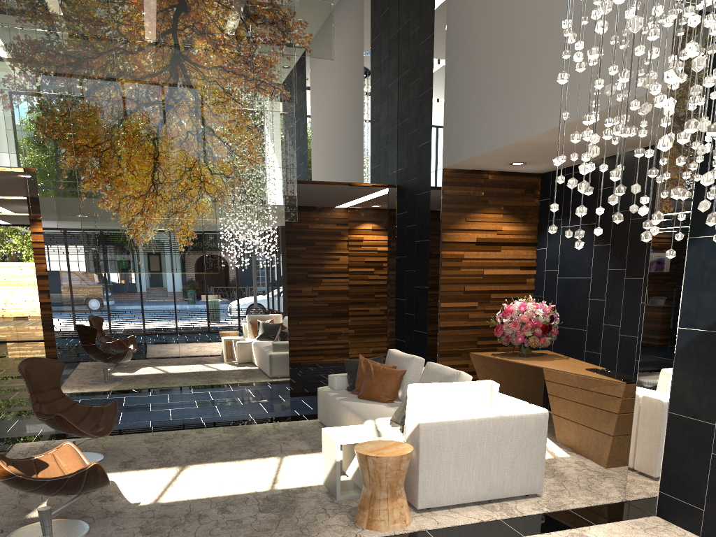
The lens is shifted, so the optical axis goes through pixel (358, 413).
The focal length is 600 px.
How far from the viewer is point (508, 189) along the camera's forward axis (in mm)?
7087

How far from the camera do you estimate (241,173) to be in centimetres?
655

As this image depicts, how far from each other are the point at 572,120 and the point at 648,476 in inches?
110

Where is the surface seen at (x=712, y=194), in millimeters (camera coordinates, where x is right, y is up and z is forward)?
(1334, 822, 2267)

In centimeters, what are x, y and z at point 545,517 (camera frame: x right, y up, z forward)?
(129, -72, 417)

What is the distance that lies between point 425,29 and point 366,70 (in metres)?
0.96

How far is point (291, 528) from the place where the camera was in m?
3.98

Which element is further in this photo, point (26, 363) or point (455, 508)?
point (26, 363)

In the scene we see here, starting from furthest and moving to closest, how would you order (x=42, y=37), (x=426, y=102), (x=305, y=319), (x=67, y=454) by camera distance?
(x=305, y=319) → (x=426, y=102) → (x=42, y=37) → (x=67, y=454)

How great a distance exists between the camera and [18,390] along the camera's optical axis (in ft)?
28.8

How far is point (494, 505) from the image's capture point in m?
4.36

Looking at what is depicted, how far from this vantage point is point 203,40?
6.16 meters

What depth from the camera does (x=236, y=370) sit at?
25.9ft

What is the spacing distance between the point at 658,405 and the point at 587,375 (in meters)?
1.39

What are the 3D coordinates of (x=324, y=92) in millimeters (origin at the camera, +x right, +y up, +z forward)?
(-414, 3995, 7510)

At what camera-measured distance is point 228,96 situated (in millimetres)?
6343

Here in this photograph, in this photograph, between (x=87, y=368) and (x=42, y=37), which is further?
(x=87, y=368)

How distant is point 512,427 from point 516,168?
152 inches

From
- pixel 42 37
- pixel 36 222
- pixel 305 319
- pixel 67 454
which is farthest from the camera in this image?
pixel 305 319

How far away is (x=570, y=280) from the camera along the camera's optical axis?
22.3ft

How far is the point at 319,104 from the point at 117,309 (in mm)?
3561

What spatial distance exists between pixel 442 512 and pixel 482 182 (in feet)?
14.5

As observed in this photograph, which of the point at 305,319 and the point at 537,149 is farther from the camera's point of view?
the point at 305,319
